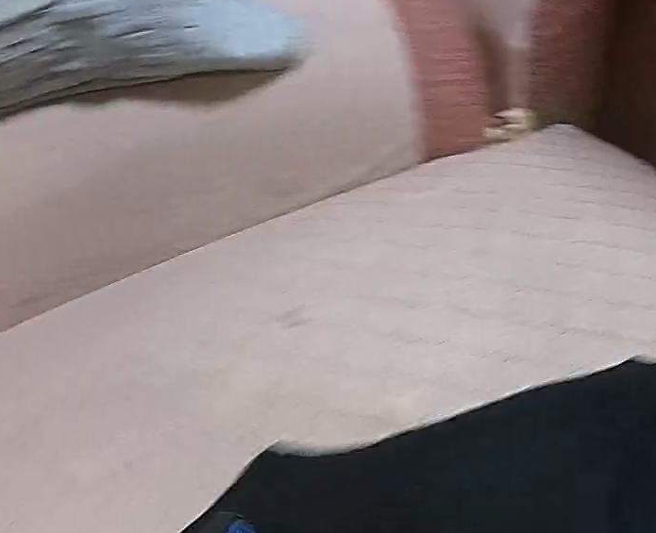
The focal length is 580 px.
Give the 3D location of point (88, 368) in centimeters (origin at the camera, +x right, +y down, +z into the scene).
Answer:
(-18.8, 6.9, 41.6)

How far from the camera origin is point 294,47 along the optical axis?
0.522m

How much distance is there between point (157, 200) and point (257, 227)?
0.101 metres

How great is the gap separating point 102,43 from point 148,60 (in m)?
0.046

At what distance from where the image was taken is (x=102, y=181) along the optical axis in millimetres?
510

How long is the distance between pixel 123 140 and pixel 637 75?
55.4 cm

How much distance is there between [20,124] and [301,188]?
291 mm

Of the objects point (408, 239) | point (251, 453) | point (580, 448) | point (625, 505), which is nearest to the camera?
point (625, 505)

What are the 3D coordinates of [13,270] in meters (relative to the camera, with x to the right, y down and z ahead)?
(-0.308, -0.008, 0.506)

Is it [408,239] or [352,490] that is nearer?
[352,490]

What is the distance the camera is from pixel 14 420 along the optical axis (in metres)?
0.384

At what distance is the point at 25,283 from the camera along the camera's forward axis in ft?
1.687

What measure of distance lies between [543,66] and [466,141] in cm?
12.8

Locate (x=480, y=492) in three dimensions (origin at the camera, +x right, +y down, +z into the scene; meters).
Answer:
(0.071, 0.109, 0.258)

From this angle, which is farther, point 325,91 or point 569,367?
point 325,91

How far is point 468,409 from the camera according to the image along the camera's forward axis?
0.314 m

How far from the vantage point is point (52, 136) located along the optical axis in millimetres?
492

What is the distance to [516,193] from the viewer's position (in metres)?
0.514

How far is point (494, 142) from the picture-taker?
63.1 centimetres

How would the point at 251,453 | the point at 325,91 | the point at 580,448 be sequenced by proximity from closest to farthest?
1. the point at 580,448
2. the point at 251,453
3. the point at 325,91

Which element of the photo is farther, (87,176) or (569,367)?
(87,176)

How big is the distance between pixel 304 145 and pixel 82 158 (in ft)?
0.700

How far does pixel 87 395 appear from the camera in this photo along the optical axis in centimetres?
38.9
